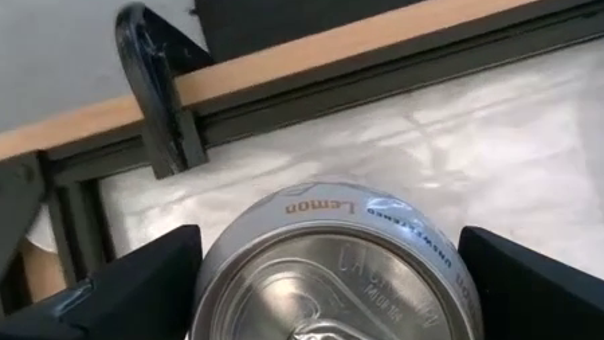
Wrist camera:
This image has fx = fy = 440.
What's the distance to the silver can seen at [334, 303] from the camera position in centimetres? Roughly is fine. 8 centimeters
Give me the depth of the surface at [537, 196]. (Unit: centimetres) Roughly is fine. 19 centimeters
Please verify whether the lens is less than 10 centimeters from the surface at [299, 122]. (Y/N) N
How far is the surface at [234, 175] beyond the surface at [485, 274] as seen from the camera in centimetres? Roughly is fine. 11 centimeters
